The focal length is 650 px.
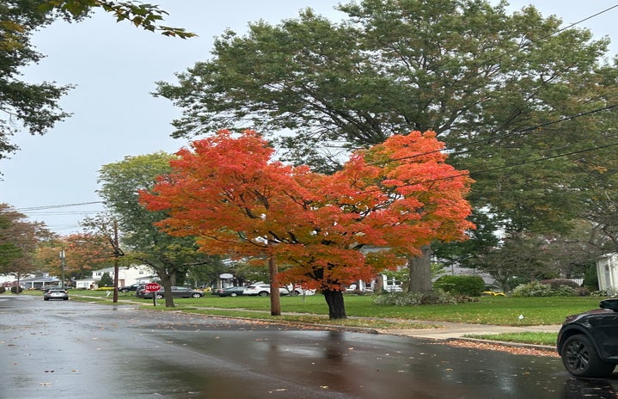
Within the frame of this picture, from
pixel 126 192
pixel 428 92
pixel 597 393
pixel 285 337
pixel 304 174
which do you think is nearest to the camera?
pixel 597 393

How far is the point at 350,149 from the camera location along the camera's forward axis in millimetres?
34875

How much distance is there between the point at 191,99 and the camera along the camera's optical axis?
33.2 meters

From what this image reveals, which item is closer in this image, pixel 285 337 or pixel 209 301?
pixel 285 337

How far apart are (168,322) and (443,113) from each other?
16.3m

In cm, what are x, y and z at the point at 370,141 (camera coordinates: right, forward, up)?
(324, 3438, 308)

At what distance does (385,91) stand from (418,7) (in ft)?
15.3

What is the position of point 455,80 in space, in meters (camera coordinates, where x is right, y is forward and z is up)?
(6.76, 29.75, 5.47)

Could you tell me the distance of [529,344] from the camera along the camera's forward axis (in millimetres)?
15305

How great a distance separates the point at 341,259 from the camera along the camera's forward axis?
23.3 m

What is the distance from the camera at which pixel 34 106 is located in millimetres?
22266

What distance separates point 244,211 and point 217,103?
9834 mm

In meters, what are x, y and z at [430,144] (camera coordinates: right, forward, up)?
(4.67, 24.92, 2.14)

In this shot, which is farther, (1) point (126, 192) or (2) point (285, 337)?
(1) point (126, 192)

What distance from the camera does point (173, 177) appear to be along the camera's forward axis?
35719 millimetres

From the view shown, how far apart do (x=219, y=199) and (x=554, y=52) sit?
52.8 feet

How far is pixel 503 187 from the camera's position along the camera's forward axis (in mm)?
30141

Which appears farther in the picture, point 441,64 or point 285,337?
point 441,64

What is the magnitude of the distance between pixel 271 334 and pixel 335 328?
3041mm

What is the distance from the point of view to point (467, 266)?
50719mm

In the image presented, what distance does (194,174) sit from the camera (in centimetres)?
2505

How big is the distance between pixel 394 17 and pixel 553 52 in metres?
7.34

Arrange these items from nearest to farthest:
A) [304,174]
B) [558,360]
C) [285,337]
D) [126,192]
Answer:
[558,360] < [285,337] < [304,174] < [126,192]
